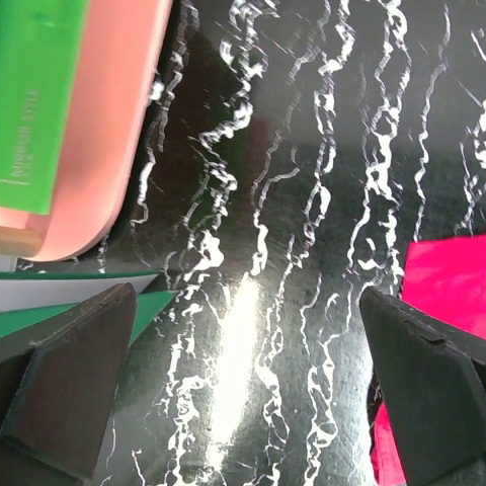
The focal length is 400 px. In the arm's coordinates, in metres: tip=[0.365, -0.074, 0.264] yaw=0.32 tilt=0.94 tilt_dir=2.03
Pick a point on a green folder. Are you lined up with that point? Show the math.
Green folder: pixel (3, 56)
Going straight down, the gripper lands at: (295, 283)
Gap right in the image ≈ -0.165 m
Gap up in the image ≈ 0.138 m
Image right, in the arm's axes = (cos(yaw), sin(yaw)) = (cos(0.32), sin(0.32)) = (0.949, 0.315)
Image up, in the arm's axes = (-sin(yaw), cos(yaw)) = (-0.315, 0.949)
Move = gap right × image right + gap up × image up = -0.165 × (0.949, 0.315) + 0.138 × (-0.315, 0.949) = (-0.200, 0.079) m
Target = tip + move = (0.365, -0.074) + (-0.200, 0.079) = (0.165, 0.005) m
Distance to move = √((-0.200)² + 0.079²) = 0.215 m
Lined up (within 0.02 m)? 0.215 ≥ 0.02, so no
